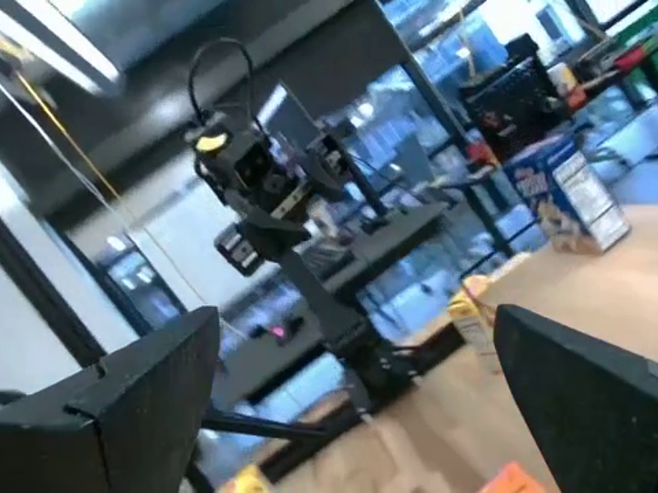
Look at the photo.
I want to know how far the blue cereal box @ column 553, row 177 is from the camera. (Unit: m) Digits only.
0.434
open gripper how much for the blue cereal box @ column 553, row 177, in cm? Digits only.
7.4
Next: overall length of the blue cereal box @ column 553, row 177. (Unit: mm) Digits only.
128
